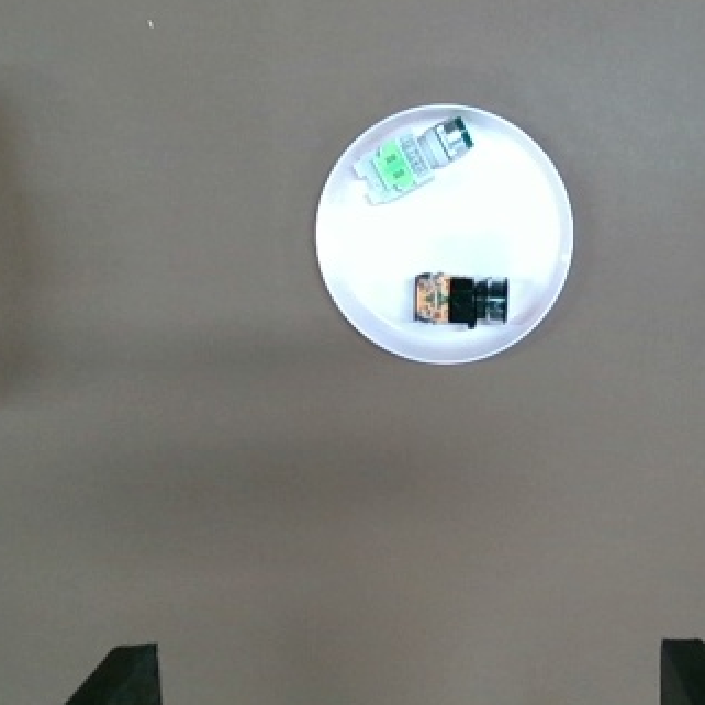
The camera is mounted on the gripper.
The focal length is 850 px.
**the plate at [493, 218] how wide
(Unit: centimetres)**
It's about 18.3 centimetres across.

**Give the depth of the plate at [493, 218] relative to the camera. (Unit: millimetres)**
Estimated at 615 millimetres.

